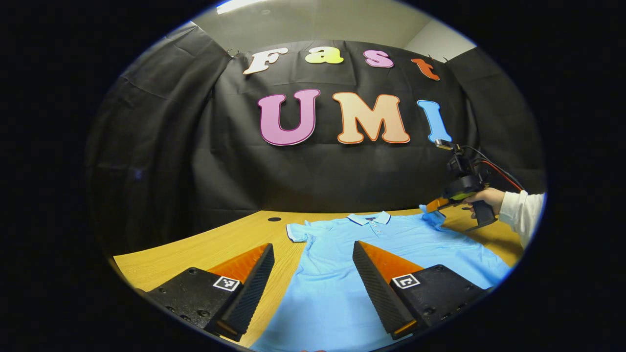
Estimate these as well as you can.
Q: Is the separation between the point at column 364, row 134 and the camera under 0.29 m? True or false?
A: false
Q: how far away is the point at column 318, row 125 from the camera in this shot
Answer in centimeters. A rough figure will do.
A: That's 61 cm.
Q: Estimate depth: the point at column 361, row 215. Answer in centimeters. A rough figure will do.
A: Approximately 54 cm.
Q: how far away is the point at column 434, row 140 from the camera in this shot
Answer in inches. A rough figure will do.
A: 21 in from the camera.
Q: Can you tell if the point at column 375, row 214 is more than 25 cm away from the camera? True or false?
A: true
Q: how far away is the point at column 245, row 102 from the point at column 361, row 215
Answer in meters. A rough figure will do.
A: I get 0.79 m.
